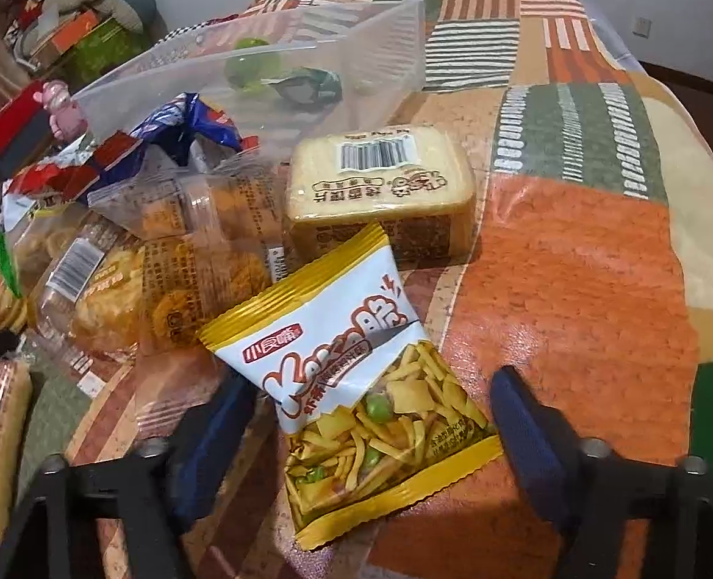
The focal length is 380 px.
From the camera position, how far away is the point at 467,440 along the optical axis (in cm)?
9.9

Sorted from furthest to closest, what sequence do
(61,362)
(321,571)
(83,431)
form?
(61,362) > (83,431) > (321,571)

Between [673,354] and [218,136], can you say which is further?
[218,136]

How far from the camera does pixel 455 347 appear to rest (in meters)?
0.13

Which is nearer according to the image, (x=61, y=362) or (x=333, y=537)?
(x=333, y=537)

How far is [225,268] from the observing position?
0.12m

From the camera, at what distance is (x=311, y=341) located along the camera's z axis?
0.338 ft

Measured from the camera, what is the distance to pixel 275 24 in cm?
27.6

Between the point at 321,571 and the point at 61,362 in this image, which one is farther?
the point at 61,362

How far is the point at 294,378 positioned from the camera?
0.10m

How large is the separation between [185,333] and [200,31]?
1.155 feet

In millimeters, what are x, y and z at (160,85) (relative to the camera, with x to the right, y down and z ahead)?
(-124, -126, 188)

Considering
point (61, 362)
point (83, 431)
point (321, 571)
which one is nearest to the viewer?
point (321, 571)

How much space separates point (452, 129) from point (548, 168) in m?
0.06

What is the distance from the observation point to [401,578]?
0.08m

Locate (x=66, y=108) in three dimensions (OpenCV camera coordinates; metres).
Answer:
(-0.856, -0.516, 0.762)

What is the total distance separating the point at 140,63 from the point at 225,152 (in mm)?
236

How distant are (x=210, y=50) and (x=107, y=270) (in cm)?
29.9

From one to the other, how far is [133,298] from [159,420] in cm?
4.8

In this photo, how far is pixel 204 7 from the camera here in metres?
1.24

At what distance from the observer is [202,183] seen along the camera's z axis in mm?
120

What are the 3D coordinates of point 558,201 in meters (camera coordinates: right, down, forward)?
(0.098, -0.042, 0.161)

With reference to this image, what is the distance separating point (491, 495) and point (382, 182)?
11.6cm
